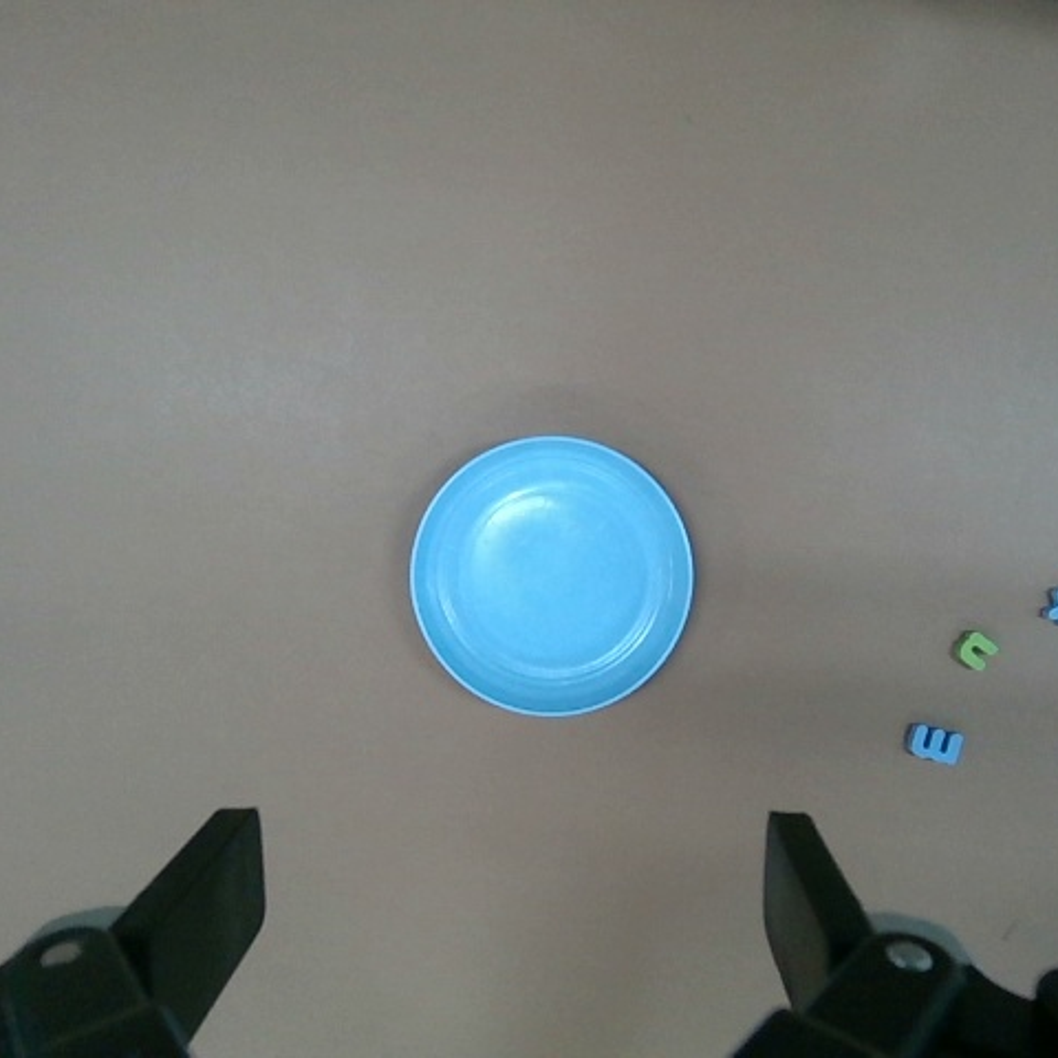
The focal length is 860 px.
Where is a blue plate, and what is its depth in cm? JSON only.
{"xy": [552, 552], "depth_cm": 62.4}
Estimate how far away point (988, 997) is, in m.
0.104
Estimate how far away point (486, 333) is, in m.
0.616
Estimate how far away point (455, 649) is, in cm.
61.8
